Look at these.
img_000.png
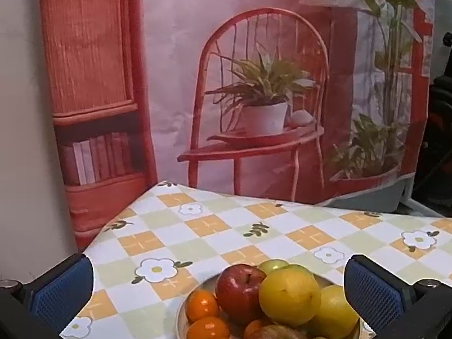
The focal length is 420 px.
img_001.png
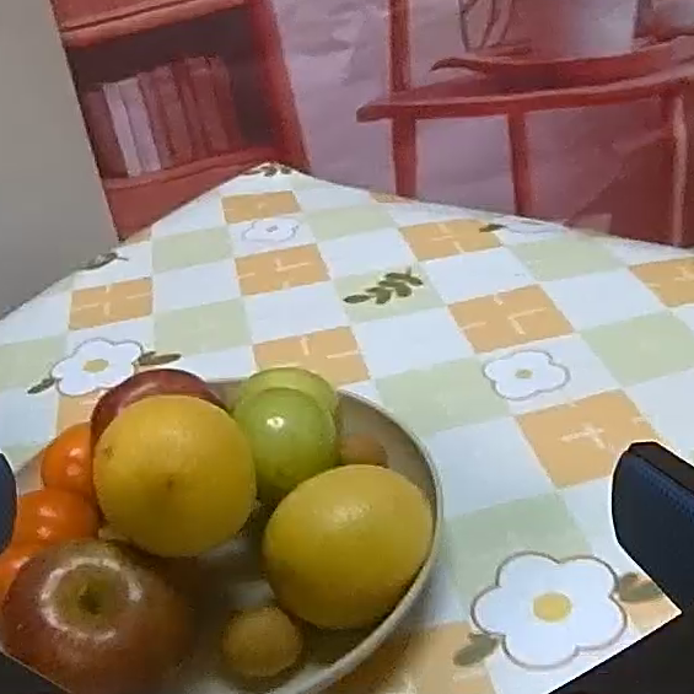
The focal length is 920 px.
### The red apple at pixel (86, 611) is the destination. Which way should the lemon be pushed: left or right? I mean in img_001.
left

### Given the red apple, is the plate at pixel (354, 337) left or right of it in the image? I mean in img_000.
right

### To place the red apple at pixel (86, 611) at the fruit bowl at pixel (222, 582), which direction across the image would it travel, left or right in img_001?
right

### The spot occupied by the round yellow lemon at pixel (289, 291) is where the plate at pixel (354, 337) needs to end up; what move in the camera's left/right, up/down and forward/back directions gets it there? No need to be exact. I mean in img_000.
8 centimeters left, 6 centimeters up, 3 centimeters back

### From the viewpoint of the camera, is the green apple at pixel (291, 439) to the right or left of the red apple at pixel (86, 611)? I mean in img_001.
right

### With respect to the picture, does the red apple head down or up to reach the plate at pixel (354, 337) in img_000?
down

